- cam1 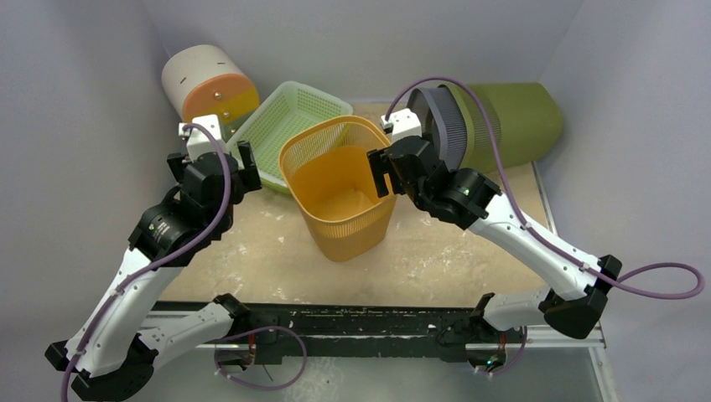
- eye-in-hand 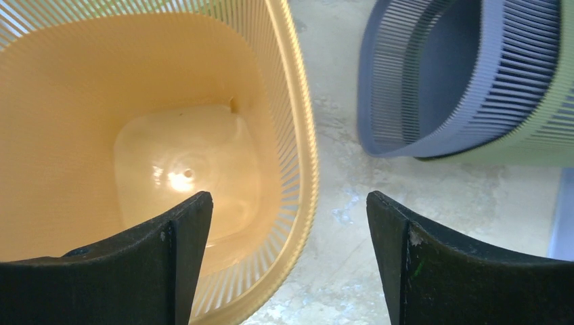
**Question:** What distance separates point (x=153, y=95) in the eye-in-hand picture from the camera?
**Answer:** 38.2 cm

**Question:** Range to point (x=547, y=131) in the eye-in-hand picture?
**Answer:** 27.1 cm

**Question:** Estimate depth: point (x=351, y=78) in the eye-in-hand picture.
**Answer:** 48.0 cm

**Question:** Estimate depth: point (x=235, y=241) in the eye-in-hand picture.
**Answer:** 41.6 cm

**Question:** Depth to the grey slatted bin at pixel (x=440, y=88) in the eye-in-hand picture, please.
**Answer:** 47.9 cm

